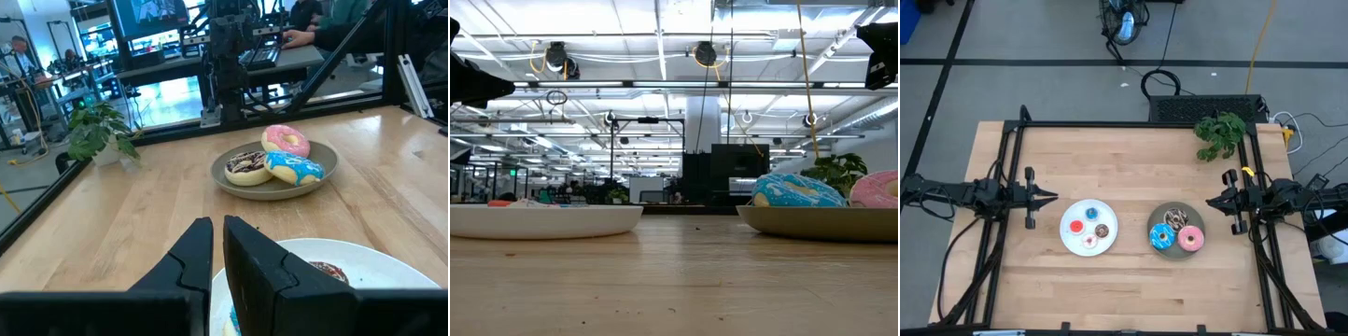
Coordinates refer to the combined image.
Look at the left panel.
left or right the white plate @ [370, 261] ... right
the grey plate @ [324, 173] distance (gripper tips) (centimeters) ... 38.9
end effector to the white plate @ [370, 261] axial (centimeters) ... 13.9
